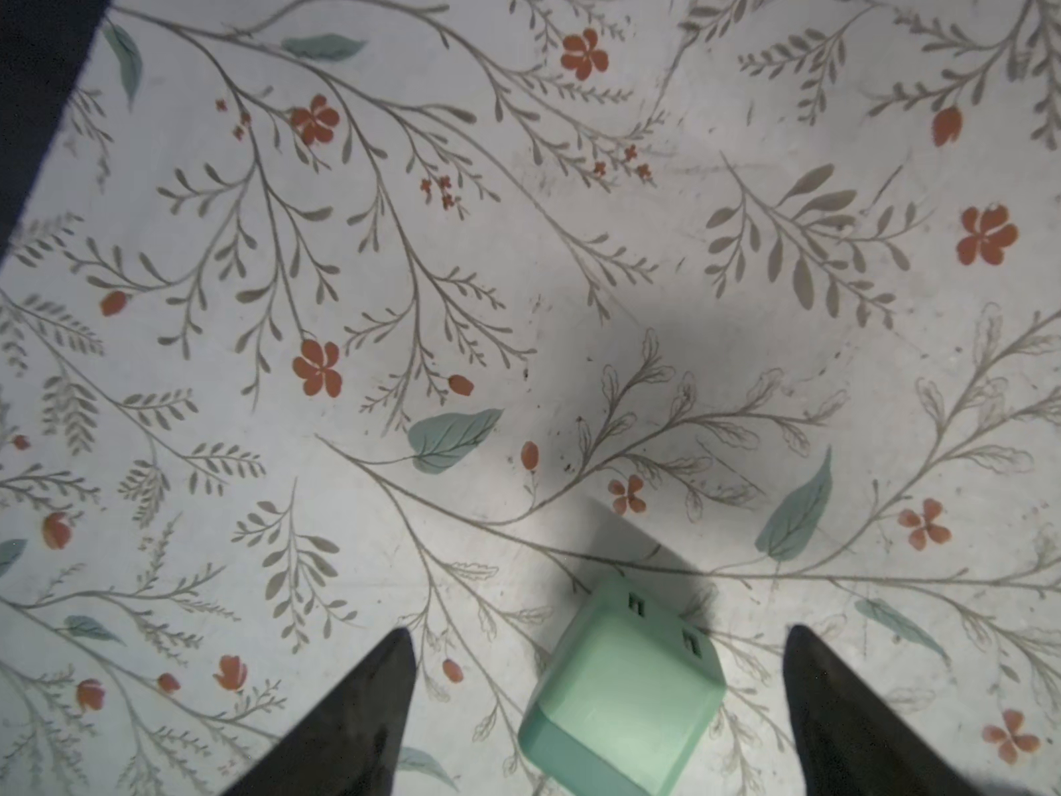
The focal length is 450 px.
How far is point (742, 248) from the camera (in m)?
0.135
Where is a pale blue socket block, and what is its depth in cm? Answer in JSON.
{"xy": [625, 700], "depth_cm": 11.5}
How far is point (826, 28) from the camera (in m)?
0.131
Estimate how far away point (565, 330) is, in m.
0.141
